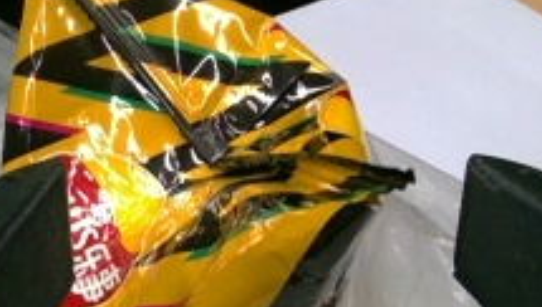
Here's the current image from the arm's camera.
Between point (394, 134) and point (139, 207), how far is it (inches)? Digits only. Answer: 9.1
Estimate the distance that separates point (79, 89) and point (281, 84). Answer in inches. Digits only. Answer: 2.4
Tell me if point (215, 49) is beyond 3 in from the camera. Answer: yes
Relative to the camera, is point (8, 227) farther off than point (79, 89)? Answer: no
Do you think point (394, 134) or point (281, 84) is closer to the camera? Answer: point (281, 84)
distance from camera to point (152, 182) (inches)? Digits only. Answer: 6.2
